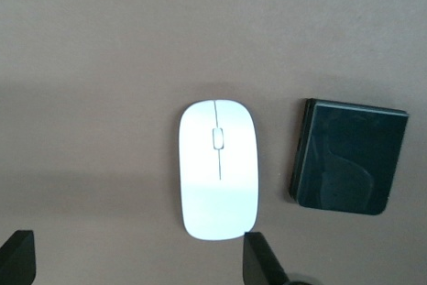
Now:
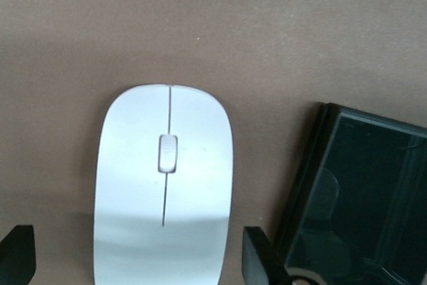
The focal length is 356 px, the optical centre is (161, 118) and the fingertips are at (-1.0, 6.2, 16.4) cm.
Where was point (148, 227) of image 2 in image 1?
[211, 182]
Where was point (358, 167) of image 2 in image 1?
[333, 134]
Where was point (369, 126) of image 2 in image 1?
[337, 109]
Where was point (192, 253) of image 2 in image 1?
[238, 194]
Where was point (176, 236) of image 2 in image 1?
[228, 186]
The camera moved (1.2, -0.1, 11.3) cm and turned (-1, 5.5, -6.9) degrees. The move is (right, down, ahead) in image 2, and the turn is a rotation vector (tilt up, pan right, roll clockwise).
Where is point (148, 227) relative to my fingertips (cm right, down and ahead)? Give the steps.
Match in image 1: (211, 182)
Lens distortion: small
With the camera's turn undone = (211, 182) rotated by (1, -5.5, 6.9) degrees = (169, 179)
Disparity in y = 179 - 227 = -48 px
Pixels from centre = 179 - 118 = 61 px
Depth = (focal length * move down - pixels from centre * move ahead) / disparity = (356 * (-0.1) - 61 * 11.3) / (-48) = (-35.6 - 689.3) / (-48) = -724.9 / (-48) = 15.1 cm
Right of the camera = (x - centre x) * depth / focal length = (148 - 161) * 15.1 / 356 = -0.6 cm
Down from the camera = (y - centre y) * depth / focal length = (227 - 118) * 15.1 / 356 = 4.6 cm
Offset = (right, down, depth) - fingertips = (-0.6, 4.6, 15.1) - (-1.0, 6.2, 16.4) = (0.4, -1.6, -1.3) cm
If I closed now, would that point be between the fingertips? maybe
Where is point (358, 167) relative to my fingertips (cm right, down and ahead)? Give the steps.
Match in image 1: (333, 134)
Lens distortion: small
With the camera's turn undone = (333, 134) rotated by (1, -5.5, 6.9) degrees = (290, 145)
Disparity in x = 290 - 358 = -68 px
Pixels from centre = 290 - 161 = 129 px
Depth = (focal length * move right - pixels from centre * move ahead) / disparity = (356 * 1.2 - 129 * 11.3) / (-68) = (427.2 - 1457.7) / (-68) = -1030.5 / (-68) = 15.2 cm
Right of the camera = (x - centre x) * depth / focal length = (358 - 161) * 15.2 / 356 = 8.4 cm
Down from the camera = (y - centre y) * depth / focal length = (167 - 118) * 15.2 / 356 = 2.1 cm
Offset = (right, down, depth) - fingertips = (8.4, 2.1, 15.2) - (-1.0, 6.2, 16.4) = (9.4, -4.1, -1.2) cm
If I closed now, would that point be between the fingertips? no
